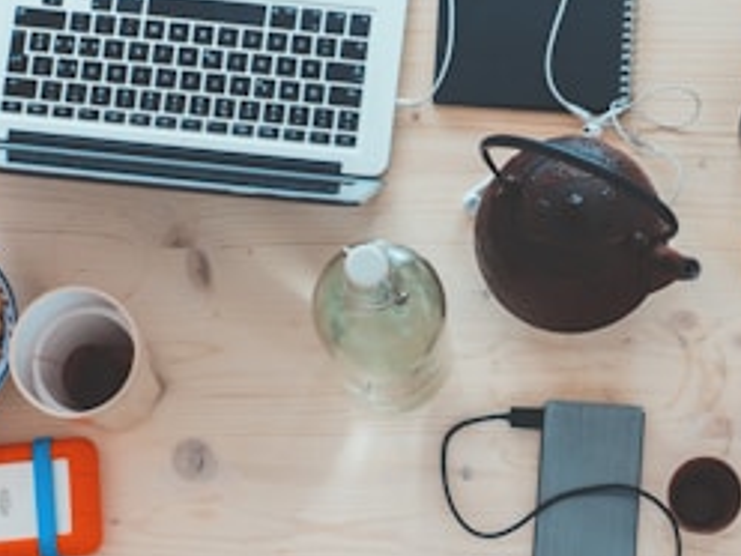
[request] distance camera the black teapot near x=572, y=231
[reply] 128.5 cm
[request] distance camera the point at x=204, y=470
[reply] 145.2 cm
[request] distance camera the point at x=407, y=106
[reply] 148.3 cm
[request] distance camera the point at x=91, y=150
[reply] 142.9 cm
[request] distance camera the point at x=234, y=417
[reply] 145.8 cm
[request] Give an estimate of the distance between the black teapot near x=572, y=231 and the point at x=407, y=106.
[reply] 26.4 cm
